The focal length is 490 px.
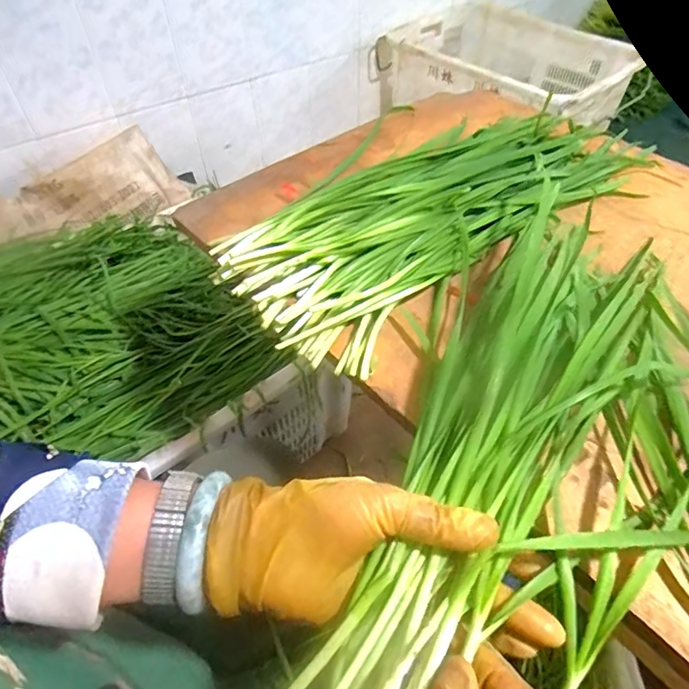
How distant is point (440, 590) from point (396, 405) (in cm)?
12.1

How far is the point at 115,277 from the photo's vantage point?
76.9 centimetres

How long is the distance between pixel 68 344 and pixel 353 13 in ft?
4.401

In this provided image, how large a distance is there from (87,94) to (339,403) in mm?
996

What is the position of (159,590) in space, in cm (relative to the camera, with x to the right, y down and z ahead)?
(-9.2, 12.2, 24.1)

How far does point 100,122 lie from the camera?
123.4 centimetres

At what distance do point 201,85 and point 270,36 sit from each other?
0.791ft

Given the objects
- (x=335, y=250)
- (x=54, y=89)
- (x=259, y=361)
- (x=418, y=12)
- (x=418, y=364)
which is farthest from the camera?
(x=418, y=12)

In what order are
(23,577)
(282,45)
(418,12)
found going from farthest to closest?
(418,12), (282,45), (23,577)

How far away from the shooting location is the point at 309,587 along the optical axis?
0.238m

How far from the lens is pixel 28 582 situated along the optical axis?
225 millimetres

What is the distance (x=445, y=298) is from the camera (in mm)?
402

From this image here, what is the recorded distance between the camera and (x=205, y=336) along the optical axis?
0.693 meters

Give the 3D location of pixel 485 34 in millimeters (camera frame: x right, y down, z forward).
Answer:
(490, -1077, 1686)

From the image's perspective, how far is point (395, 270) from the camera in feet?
1.281

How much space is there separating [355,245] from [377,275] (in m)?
0.036

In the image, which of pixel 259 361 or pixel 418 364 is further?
pixel 259 361

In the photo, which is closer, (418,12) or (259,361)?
(259,361)

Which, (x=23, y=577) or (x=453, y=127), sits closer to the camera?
(x=23, y=577)

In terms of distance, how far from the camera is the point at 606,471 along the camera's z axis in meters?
0.301

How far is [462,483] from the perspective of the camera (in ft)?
0.900

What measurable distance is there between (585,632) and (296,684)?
0.474 feet

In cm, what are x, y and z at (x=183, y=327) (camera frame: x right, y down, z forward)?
(-24.1, -2.6, 72.7)
